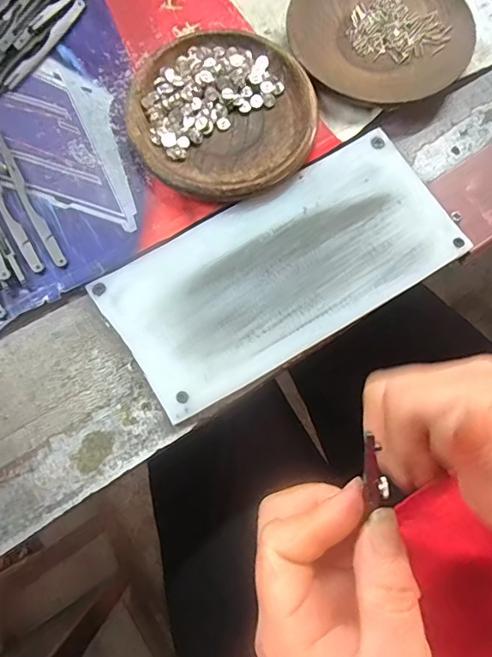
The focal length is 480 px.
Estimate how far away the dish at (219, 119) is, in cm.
29.3
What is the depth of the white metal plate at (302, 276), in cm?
27.5
